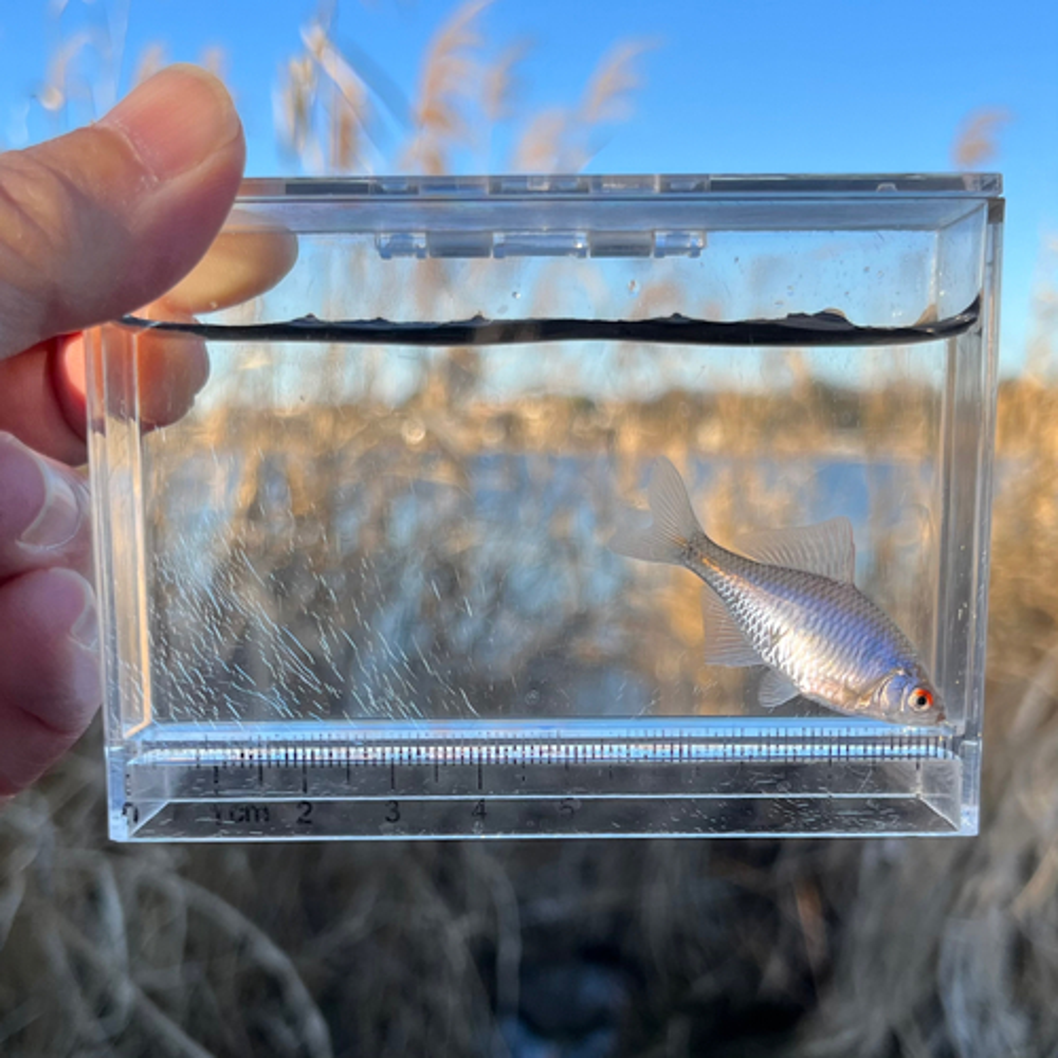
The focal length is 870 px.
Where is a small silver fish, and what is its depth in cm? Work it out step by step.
Location: (788, 612)
Edge pixels: (648, 494), (940, 718)
Size in pixels = sqrt((940 - 648)^2 + (718 - 494)^2) = 368 px
Physical size: about 4.1 cm
Depth = focal length * physical size / size in pixels = 870 * 4.1 / 368 = 9.7 cm
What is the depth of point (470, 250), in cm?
10.1
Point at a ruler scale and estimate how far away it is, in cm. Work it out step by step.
Location: (538, 781)
Edge pixels: (125, 788), (957, 775)
Size in pixels = sqrt((957 - 125)^2 + (788 - 775)^2) = 832 px
Physical size: about 9.8 cm
Depth = focal length * physical size / size in pixels = 870 * 9.8 / 832 = 10.2 cm
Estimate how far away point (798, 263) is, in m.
0.10
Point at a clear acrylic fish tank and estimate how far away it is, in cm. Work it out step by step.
Location: (502, 494)
Edge pixels: (102, 595), (991, 411)
Size in pixels = sqrt((991 - 102)^2 + (595 - 411)^2) = 908 px
Physical size: about 10.5 cm
Depth = focal length * physical size / size in pixels = 870 * 10.5 / 908 = 10.1 cm
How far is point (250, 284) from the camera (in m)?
0.10
